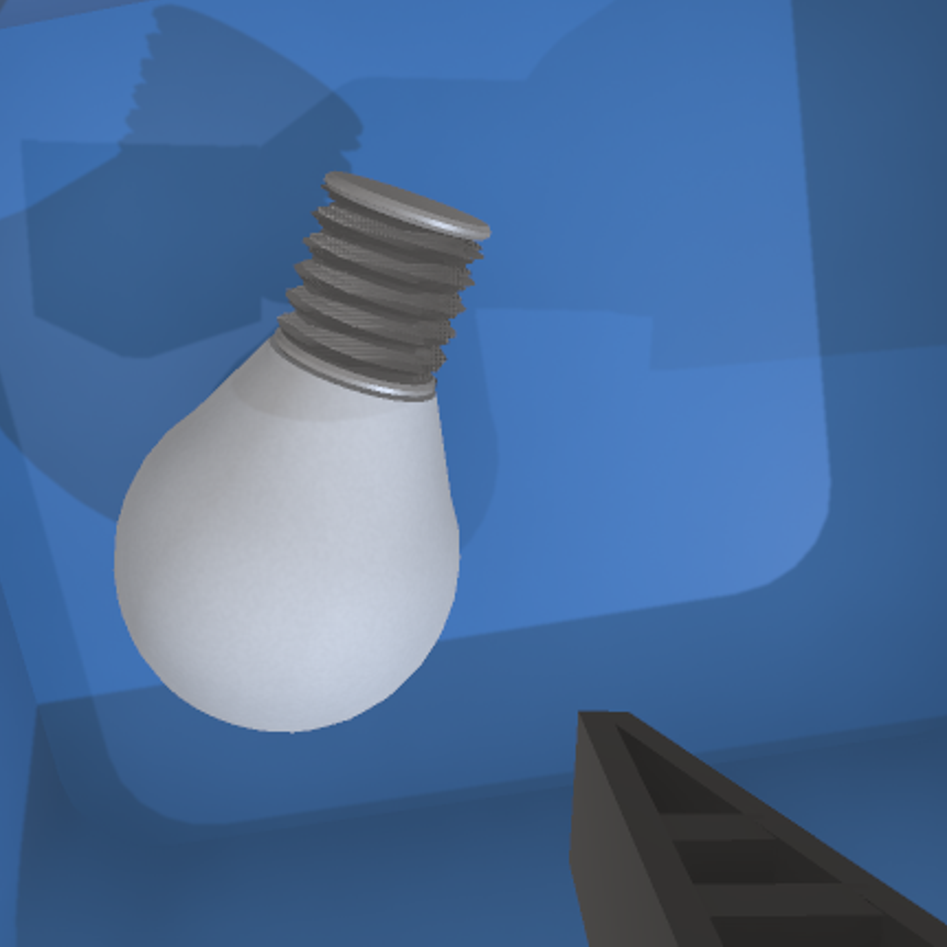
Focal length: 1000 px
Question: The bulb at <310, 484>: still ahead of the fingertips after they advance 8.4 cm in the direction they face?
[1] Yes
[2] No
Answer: [2] No

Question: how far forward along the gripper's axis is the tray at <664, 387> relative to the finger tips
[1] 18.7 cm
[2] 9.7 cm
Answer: [2] 9.7 cm

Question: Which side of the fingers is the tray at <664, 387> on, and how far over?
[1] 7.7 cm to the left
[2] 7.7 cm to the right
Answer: [2] 7.7 cm to the right

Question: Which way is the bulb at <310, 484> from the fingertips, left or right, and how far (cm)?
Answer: 1.7 cm to the right

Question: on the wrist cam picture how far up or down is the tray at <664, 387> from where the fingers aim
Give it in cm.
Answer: 0.7 cm up

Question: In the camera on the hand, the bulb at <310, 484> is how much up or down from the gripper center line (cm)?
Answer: 0.6 cm up

